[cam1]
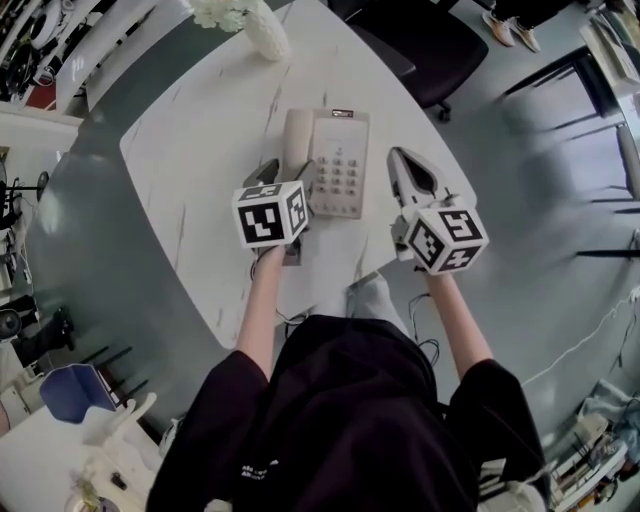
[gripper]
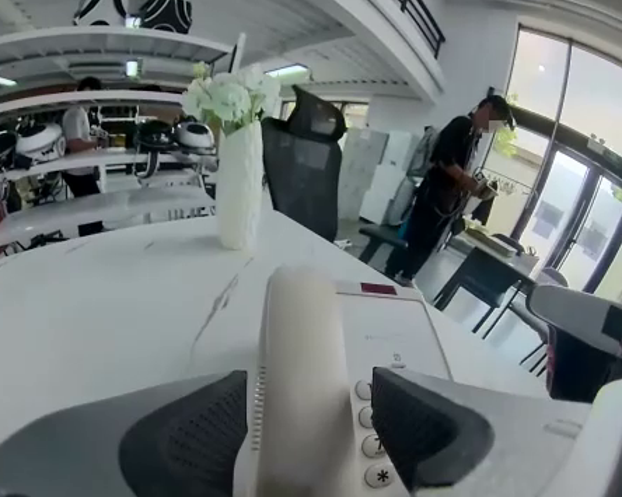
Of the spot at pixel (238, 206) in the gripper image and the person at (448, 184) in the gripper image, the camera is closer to the spot at pixel (238, 206) in the gripper image.
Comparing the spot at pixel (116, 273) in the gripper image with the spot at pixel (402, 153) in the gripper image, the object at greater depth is the spot at pixel (402, 153) in the gripper image.
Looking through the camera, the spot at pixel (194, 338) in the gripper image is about 0.19 m away.
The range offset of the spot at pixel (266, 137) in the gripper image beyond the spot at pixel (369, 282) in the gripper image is 0.25 m.
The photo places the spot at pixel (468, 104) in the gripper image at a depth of 2.55 m.
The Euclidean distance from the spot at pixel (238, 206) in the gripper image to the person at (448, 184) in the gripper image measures 1.36 m.
